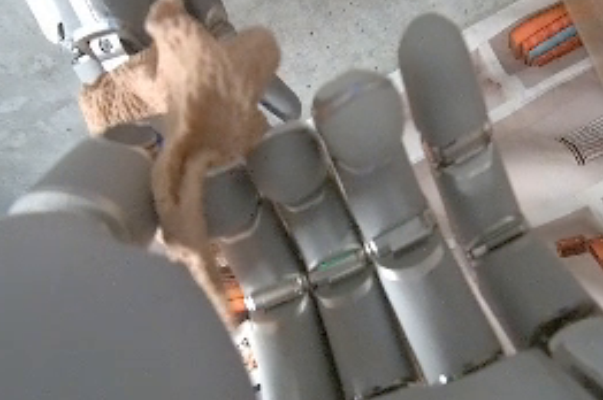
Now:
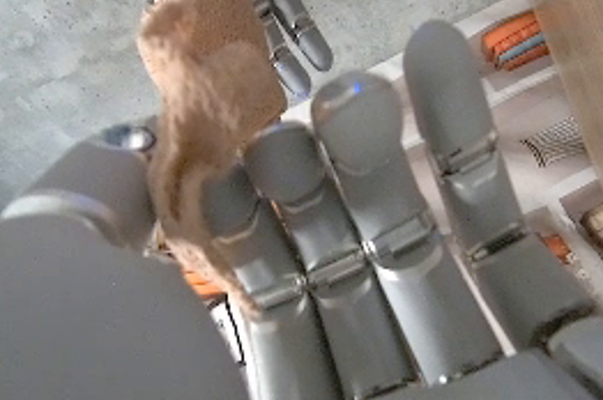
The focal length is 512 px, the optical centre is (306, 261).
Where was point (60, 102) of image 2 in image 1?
[80, 123]
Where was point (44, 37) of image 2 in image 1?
[62, 60]
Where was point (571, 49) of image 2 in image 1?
out of view
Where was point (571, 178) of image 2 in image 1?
out of view
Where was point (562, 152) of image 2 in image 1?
out of view
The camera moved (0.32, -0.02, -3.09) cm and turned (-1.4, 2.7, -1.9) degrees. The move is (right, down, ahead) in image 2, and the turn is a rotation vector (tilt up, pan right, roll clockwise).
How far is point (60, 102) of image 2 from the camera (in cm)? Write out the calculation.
Same point in image 1: (80, 123)
Lens distortion: small, but non-square pixels can throw off triangulation
Depth ≈ 107.2 cm
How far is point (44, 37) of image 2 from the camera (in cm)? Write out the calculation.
Same point in image 1: (62, 60)
Lens distortion: small, but non-square pixels can throw off triangulation
Depth ≈ 94.9 cm
